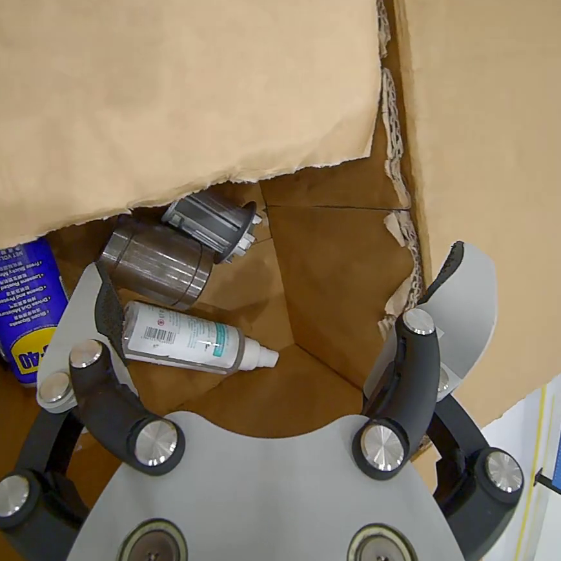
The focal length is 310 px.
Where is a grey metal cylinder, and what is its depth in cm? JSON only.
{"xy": [159, 263], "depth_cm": 20.3}
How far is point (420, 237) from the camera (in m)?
0.16
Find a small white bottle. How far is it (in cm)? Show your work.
Location: (189, 344)
Edge pixels: (195, 370), (204, 319)
Size in pixels = sqrt((204 - 195)^2 + (370 - 319)^2) = 52 px
Actual size: about 3.8 cm
Distance from the camera = focal length * actual size / size in pixels = 310 * 3.8 / 52 = 22.7 cm
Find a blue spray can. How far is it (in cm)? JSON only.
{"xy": [24, 315], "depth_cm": 17.7}
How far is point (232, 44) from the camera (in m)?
0.11
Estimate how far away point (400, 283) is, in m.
0.17
